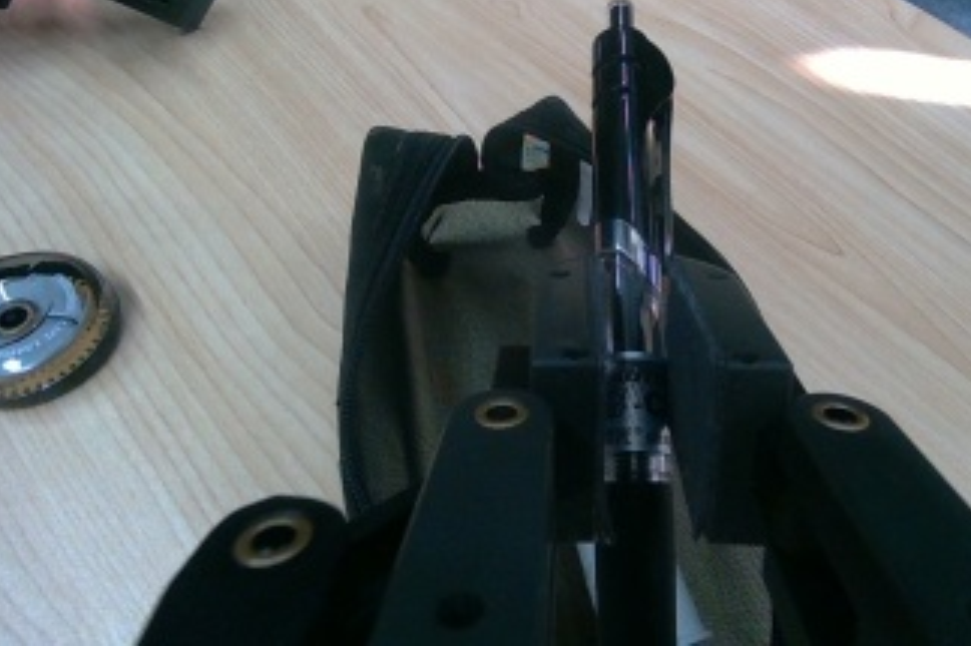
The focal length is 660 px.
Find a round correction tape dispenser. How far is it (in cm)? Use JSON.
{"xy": [25, 316], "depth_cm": 19.4}
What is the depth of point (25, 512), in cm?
17.6
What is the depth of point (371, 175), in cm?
17.6
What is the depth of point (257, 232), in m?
0.235
